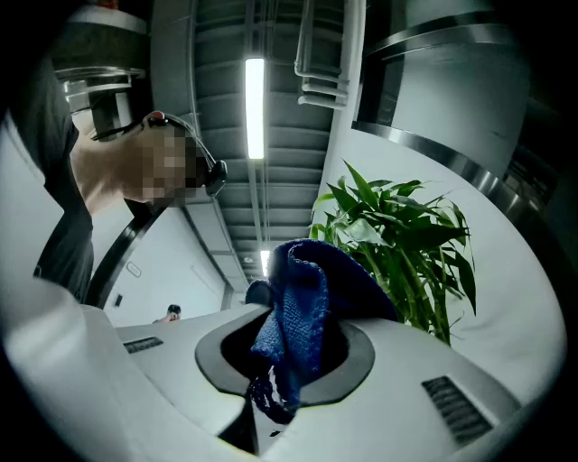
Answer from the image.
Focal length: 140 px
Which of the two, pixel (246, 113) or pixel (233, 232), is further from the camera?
Pixel (233, 232).
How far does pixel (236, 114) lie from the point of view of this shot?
1.48 m.
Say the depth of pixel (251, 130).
1.44 m.
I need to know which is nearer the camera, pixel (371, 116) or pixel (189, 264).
Pixel (371, 116).
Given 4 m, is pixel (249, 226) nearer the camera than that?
Yes.
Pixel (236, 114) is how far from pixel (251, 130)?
0.44 m.
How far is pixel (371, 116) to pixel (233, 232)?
3.15 m.
